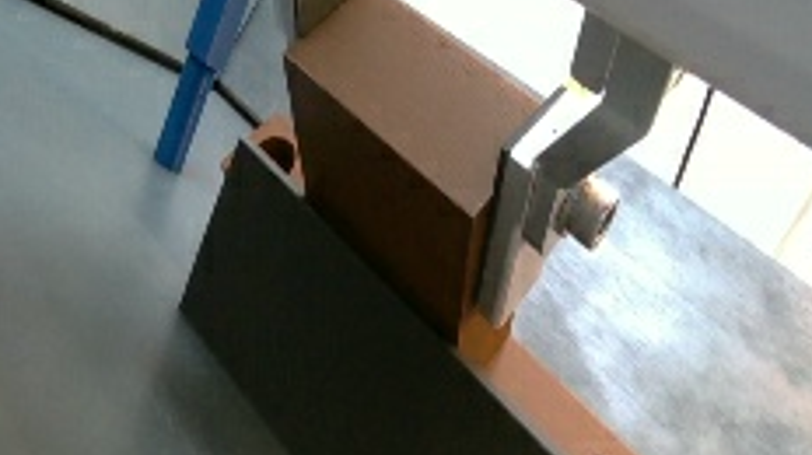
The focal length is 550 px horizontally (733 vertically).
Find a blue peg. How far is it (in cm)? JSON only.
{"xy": [215, 29], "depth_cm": 25.9}
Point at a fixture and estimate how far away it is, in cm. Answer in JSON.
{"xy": [355, 432], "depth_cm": 14.9}
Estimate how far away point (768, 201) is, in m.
0.46
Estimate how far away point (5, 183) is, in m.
0.18
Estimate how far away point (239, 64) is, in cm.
51.6
